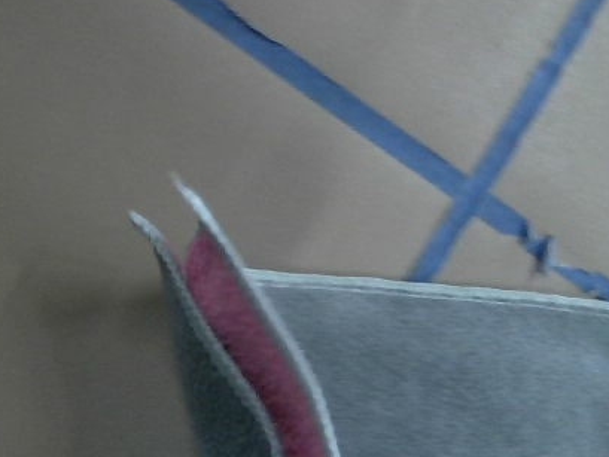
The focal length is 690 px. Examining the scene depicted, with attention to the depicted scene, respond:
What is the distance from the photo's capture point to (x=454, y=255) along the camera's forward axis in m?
0.257

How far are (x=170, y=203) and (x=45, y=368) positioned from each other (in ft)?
0.224

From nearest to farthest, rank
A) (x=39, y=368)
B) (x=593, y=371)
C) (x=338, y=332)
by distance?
(x=39, y=368) < (x=338, y=332) < (x=593, y=371)

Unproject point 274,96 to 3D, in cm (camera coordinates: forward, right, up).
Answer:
(24.4, -1.0, 4.6)

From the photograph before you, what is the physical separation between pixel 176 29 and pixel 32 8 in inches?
1.85

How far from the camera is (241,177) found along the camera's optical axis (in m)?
0.240

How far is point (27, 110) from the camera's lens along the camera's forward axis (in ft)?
0.739

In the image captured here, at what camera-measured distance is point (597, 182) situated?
27.2cm

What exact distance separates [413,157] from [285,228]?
54 mm

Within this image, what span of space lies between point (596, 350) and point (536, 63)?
111 mm

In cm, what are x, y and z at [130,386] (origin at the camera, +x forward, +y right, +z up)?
(22.6, -5.8, -5.3)

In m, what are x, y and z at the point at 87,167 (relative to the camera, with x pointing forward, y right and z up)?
(0.228, -0.072, 0.020)

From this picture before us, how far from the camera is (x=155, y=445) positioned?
22.7 centimetres

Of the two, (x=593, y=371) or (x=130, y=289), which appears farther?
(x=593, y=371)

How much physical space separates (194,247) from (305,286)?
0.042 meters

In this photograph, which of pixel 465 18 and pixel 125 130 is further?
pixel 465 18

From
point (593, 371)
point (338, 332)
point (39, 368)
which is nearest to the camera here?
point (39, 368)

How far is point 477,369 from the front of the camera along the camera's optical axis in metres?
0.255

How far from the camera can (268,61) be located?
0.244 meters

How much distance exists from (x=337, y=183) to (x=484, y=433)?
0.106 m

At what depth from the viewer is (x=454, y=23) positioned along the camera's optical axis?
0.260 metres

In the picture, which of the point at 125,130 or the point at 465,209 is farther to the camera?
the point at 465,209

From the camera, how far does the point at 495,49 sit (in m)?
0.264
